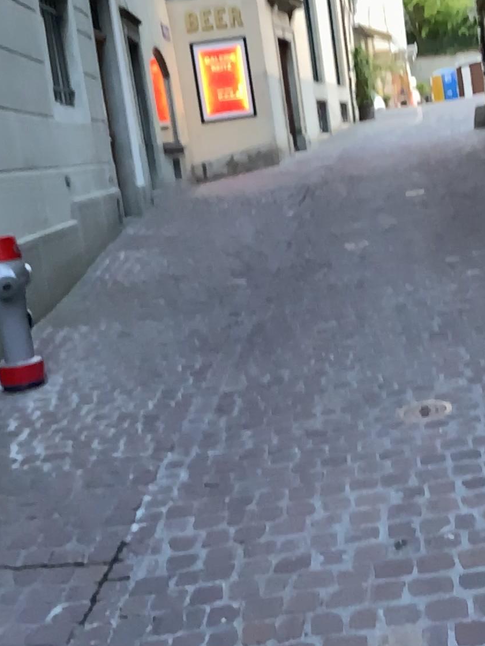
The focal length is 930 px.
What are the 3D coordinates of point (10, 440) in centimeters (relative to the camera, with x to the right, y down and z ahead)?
(-98, 50, 399)

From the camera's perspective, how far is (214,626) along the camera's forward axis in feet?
7.78

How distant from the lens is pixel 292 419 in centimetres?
367

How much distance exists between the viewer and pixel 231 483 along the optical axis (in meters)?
3.21

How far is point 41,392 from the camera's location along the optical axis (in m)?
4.50

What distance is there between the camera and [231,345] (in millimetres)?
4716

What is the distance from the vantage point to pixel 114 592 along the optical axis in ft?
8.68

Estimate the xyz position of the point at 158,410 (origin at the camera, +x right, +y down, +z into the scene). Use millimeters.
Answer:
(-368, 381, 4065)

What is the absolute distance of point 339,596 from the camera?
2366 millimetres

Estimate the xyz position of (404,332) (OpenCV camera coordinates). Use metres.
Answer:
(0.79, 0.05, 4.50)

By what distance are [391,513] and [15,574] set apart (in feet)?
3.78

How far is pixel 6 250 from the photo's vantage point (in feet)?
15.2

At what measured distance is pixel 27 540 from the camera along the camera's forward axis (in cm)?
308
